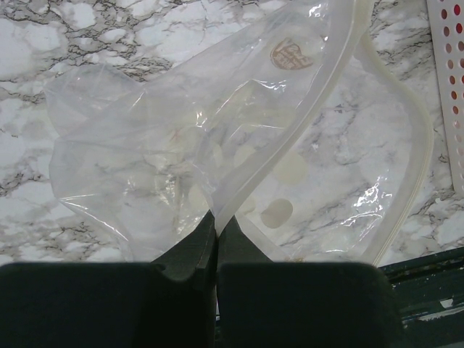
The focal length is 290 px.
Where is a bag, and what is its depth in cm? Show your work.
Pixel: (284, 128)
Endpoints: (61, 131), (431, 131)
Size in the image = 431 - 61 = 370 px
Physical size ≈ 39.9 cm
Distance from the camera = focal length * physical size / size in the image = 290 * 39.9 / 370 = 31.3 cm
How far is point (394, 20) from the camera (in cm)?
27.3
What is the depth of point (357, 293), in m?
0.031
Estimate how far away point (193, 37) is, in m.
0.273
